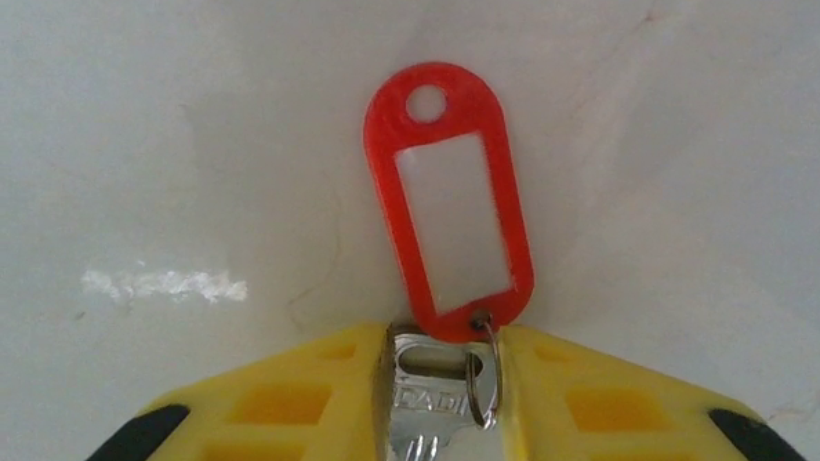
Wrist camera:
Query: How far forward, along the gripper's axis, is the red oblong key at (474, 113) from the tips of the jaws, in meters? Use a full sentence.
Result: The forward offset of the red oblong key at (474, 113) from the gripper's fingertips along the gripper's axis is 0.009 m.
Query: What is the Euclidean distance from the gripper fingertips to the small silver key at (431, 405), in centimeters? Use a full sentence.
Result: The gap between the jaw tips and the small silver key at (431, 405) is about 1.4 cm.
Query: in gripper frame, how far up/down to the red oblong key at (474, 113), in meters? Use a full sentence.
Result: For the arm to point straight at the red oblong key at (474, 113), its up/down shift in the gripper's own frame is 0.040 m up.
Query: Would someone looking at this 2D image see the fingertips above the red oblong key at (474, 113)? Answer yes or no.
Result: No.
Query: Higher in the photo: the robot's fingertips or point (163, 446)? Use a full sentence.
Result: The robot's fingertips are higher in the photo.
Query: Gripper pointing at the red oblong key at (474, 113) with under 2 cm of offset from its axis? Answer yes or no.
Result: No.
